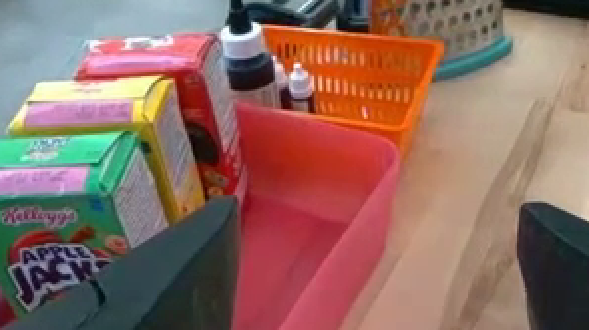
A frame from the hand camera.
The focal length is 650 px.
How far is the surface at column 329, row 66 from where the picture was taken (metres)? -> 0.499
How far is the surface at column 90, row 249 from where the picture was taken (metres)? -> 0.291
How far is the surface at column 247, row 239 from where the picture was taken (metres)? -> 0.409
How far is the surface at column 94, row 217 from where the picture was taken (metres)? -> 0.278
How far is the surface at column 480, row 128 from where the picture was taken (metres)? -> 0.468
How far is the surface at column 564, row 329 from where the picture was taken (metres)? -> 0.091
